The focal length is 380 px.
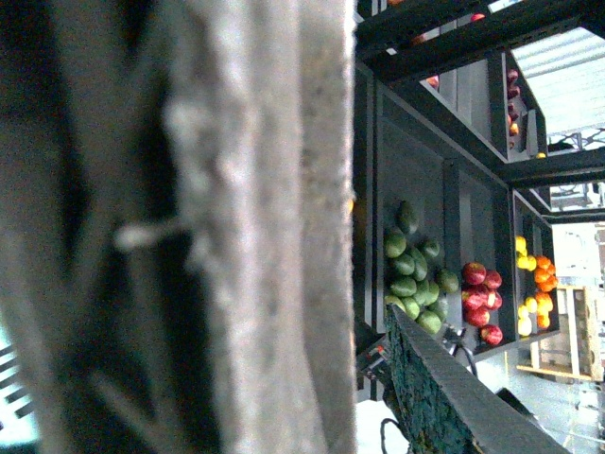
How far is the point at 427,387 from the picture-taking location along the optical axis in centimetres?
7.4

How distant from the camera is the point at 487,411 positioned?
0.204 ft

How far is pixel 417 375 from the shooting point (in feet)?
0.26

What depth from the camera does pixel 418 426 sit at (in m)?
0.08

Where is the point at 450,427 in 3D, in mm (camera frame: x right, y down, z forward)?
(26, 34, 65)

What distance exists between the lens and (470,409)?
2.48 inches

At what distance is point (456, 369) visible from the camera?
0.239ft

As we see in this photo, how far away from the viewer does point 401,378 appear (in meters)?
0.09

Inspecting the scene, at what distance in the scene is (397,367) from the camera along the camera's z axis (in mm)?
90

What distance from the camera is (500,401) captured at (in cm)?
6.4
